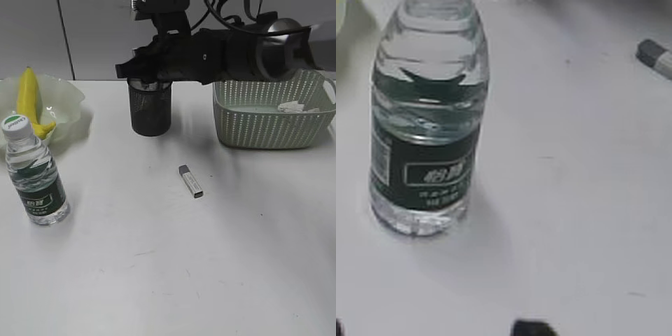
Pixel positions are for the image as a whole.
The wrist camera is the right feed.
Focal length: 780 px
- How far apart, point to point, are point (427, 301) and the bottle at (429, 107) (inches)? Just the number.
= 4.3
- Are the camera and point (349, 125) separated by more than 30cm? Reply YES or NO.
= YES.
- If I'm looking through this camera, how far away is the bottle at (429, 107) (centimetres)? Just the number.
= 37.7
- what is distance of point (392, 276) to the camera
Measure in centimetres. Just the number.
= 42.5
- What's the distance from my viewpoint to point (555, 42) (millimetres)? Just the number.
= 588
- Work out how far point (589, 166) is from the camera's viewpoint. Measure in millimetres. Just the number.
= 503
